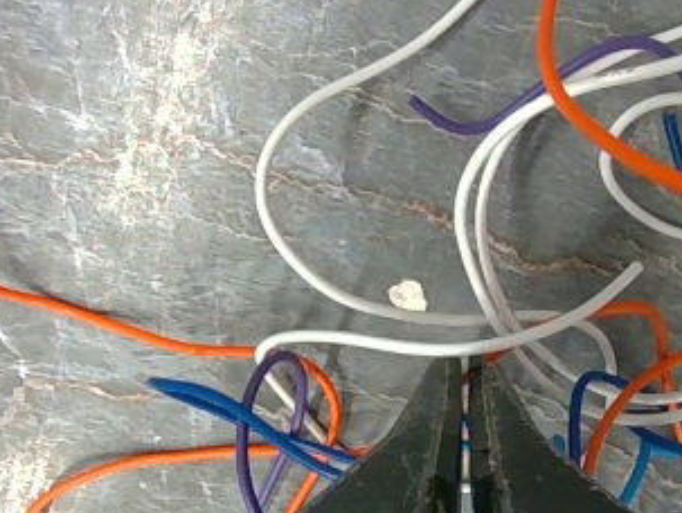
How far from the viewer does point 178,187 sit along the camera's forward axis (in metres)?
0.165

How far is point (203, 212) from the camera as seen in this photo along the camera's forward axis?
0.166m

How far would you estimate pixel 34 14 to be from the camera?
0.161 metres

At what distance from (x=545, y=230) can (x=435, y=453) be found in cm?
6.2

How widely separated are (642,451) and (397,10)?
0.093 meters

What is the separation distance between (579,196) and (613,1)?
33mm

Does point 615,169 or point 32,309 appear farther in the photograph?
point 32,309

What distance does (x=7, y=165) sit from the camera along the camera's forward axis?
0.170 m

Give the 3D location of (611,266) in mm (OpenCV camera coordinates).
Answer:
(48, 2, 153)

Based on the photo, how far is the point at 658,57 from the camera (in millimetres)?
141

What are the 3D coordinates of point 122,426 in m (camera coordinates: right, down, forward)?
(-0.043, 0.034, 0.183)

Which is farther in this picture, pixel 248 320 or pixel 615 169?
pixel 248 320

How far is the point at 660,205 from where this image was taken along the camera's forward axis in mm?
148

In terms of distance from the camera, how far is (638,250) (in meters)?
0.151

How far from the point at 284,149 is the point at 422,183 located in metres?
0.025

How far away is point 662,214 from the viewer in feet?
0.487

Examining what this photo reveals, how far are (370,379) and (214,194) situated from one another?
0.045 metres

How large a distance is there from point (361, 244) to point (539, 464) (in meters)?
0.073

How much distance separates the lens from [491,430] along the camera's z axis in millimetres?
110

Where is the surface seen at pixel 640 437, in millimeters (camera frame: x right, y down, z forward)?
(57, 34, 160)
